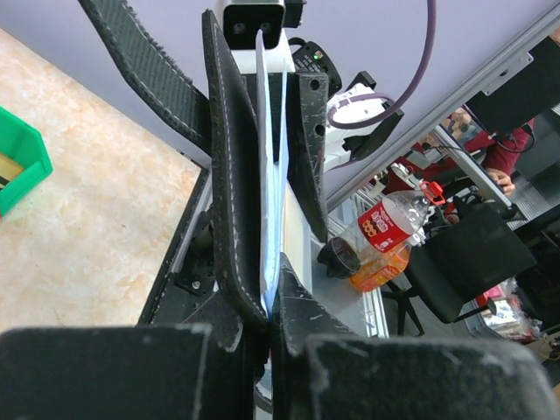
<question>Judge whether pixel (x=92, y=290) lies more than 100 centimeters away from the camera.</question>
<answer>no</answer>
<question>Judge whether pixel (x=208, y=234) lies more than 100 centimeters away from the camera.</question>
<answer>no</answer>
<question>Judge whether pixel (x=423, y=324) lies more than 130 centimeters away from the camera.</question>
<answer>yes</answer>
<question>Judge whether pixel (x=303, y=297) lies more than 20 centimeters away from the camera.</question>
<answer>no</answer>
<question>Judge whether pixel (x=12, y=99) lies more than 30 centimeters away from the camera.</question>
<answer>yes</answer>
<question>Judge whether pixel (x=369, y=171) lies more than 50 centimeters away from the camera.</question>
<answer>yes</answer>
